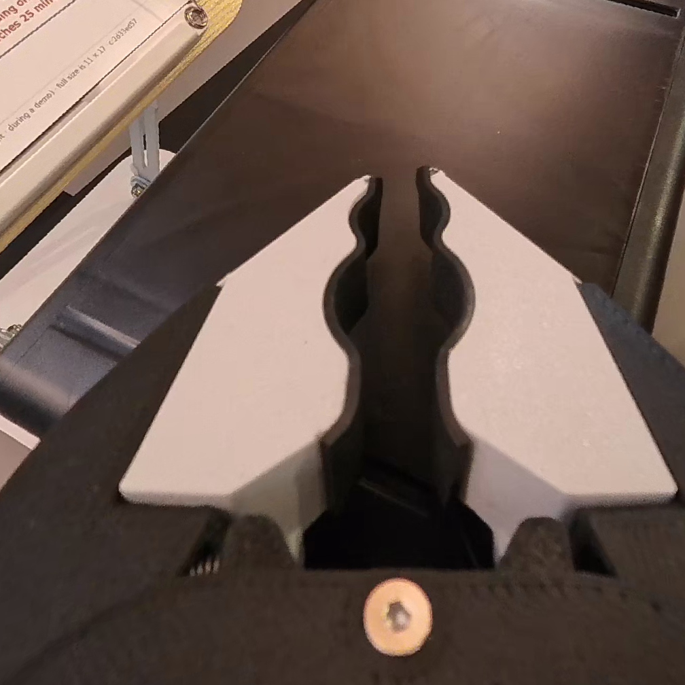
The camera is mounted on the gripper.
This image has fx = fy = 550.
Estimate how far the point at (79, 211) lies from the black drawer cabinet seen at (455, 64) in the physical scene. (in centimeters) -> About 35.0 cm apart.
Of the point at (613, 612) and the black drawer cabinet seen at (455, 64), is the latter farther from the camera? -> yes
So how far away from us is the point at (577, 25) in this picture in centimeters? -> About 18.9 cm from the camera.
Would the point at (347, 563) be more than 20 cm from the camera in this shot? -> no
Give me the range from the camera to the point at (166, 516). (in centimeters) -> About 6.9 cm.
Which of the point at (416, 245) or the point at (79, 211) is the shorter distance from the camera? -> That's the point at (416, 245).
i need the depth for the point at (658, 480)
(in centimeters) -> I'd say 6.5 cm.
